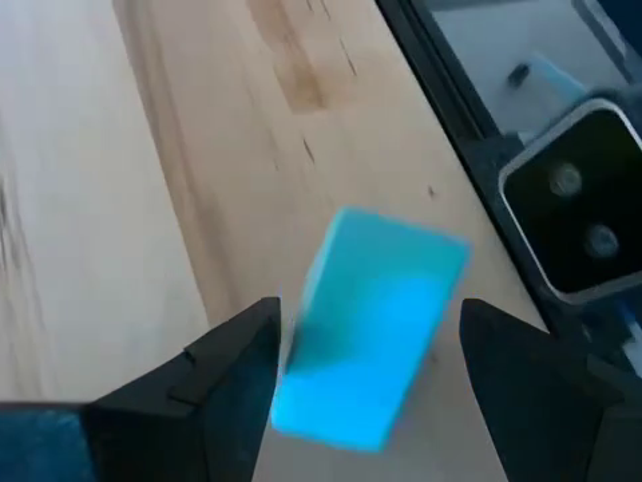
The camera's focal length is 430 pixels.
The surface at (x=52, y=113) vs the teal block @ (x=369, y=342): how much deeper into the scene is the first?
Depth difference is 3.2 cm.

Tell me the distance from the viewpoint to the surface at (x=16, y=322).
Maybe 10.4 cm.

Tell me the distance from the viewpoint to the surface at (x=435, y=98).
Roughly 15.3 cm.

distance camera the surface at (x=123, y=459)
Close to 3.9 cm.

Could you estimate how far the surface at (x=173, y=273) is from the camera?
Its depth is about 11.5 cm.

The teal block @ (x=369, y=342) and the surface at (x=111, y=105): distance?
10.2 cm

Estimate the real-world distance between the surface at (x=52, y=113) and the surface at (x=76, y=303).
It comes to 5.7 cm.

